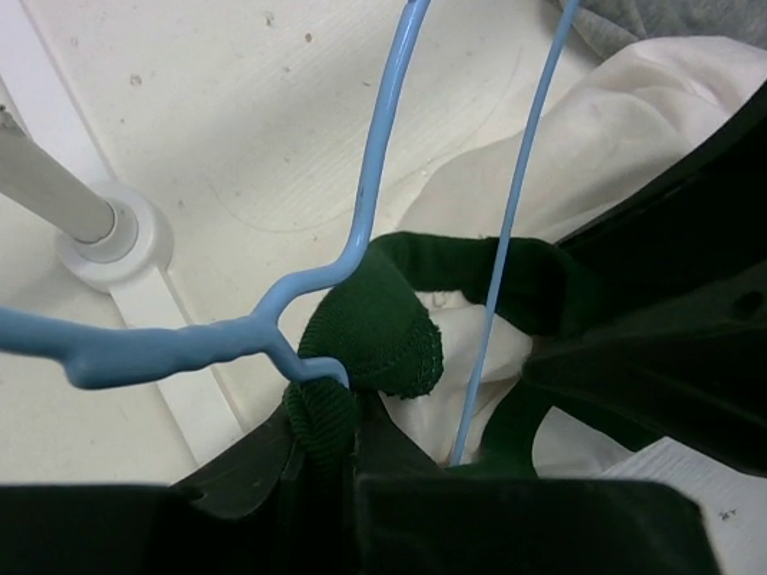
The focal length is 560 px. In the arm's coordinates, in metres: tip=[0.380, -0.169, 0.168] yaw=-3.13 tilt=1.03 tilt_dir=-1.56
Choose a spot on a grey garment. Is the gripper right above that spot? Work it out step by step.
Grey garment: pixel (756, 10)
Spot straight below the gripper: (345, 397)
Error right in the picture ≈ 0.235 m
Error up in the picture ≈ 0.216 m
Picture right, in the arm's axes = (cos(yaw), sin(yaw)) = (cos(-3.13), sin(-3.13)) = (-1.000, -0.012)
Picture up, in the arm's axes = (-sin(yaw), cos(yaw)) = (0.012, -1.000)
Move = error right × picture right + error up × picture up = 0.235 × (-1.000, -0.012) + 0.216 × (0.012, -1.000) = (-0.232, -0.219) m
New position = tip + move = (0.380, -0.169) + (-0.232, -0.219) = (0.148, -0.388) m
Distance to move = √((-0.232)² + (-0.219)²) = 0.319 m
Lined up (within 0.02 m)? 0.319 ≥ 0.02, so no
